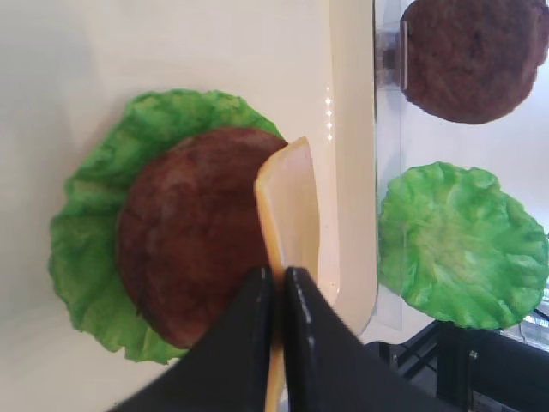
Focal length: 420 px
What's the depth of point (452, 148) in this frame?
37.4 centimetres
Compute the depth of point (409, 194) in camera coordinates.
29.8 centimetres
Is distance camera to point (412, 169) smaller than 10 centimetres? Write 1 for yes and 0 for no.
0
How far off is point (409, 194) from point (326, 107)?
9.5 centimetres
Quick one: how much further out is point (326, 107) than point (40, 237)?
9.0 centimetres
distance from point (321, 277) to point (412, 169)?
9.9 centimetres
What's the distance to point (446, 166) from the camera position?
28.0 centimetres
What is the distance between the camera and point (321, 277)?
27.7 centimetres
